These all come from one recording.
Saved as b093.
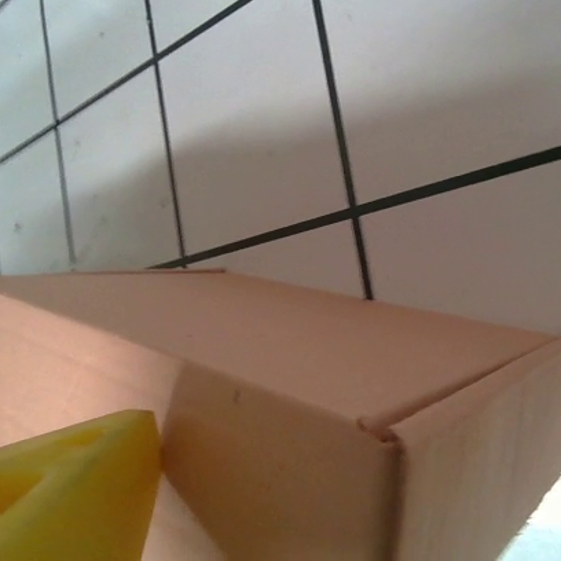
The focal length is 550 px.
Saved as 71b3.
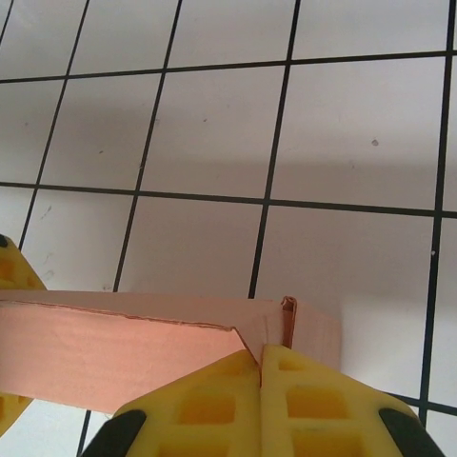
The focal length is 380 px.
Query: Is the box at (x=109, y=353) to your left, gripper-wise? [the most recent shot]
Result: Yep.
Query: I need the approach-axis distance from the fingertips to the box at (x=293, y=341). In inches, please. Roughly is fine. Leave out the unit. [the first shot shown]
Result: 1
